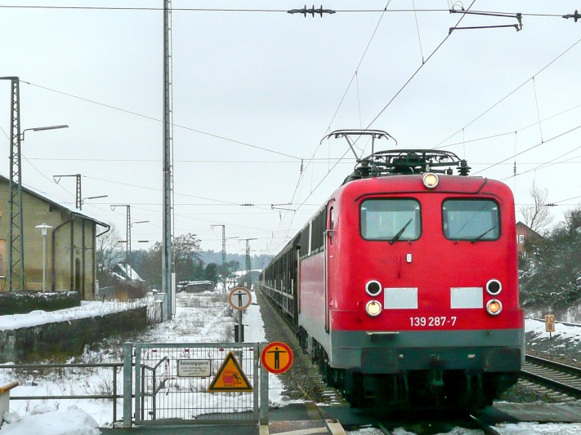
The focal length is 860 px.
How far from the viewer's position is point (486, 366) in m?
10.6

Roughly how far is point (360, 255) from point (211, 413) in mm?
3259

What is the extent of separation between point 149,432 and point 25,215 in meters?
36.2

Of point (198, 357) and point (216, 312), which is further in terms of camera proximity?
point (216, 312)

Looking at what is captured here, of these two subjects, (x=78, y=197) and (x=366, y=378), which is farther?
(x=78, y=197)

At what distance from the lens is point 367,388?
11070 mm

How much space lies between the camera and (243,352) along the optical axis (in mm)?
11616

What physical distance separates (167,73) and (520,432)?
69.3 feet

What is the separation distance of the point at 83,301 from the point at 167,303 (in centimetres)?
1952

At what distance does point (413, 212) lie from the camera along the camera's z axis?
11.2m

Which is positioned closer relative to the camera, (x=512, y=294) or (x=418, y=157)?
(x=512, y=294)

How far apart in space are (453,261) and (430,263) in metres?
0.31

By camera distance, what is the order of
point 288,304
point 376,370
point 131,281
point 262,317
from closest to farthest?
point 376,370 < point 288,304 < point 262,317 < point 131,281

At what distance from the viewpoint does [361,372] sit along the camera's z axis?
10.8m

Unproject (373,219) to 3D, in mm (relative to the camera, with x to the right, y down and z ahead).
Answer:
(1072, 21, 11128)

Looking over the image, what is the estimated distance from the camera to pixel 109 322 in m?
34.4

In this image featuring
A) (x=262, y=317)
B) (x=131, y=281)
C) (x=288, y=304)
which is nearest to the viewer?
(x=288, y=304)

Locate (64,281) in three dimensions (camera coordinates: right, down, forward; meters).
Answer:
(-11.86, 3.40, 46.59)

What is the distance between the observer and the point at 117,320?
35.3m

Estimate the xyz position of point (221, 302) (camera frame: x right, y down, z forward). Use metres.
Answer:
(-4.71, 5.89, 60.28)

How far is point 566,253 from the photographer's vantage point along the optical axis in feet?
148

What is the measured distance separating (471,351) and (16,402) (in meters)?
7.77

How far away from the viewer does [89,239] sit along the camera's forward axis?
51.1 m
